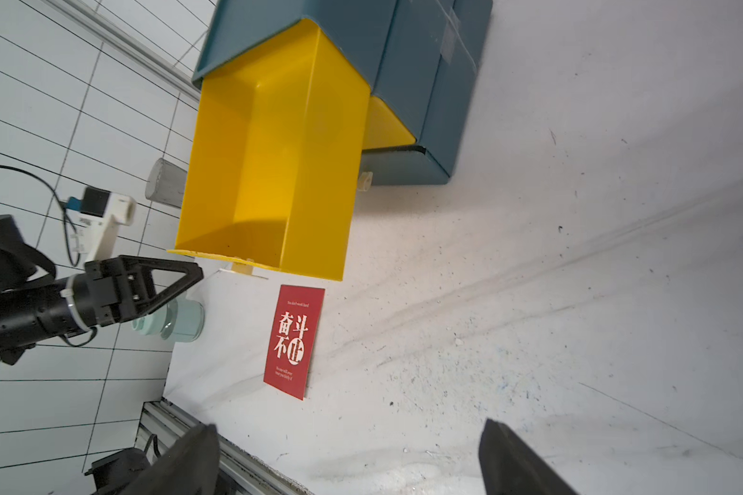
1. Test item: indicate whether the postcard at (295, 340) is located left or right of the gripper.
left
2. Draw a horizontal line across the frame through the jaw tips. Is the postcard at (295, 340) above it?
yes
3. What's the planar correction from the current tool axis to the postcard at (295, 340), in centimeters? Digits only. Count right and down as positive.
(-7.7, 21.0)
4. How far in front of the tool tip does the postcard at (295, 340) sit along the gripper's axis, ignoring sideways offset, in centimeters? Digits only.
29.7
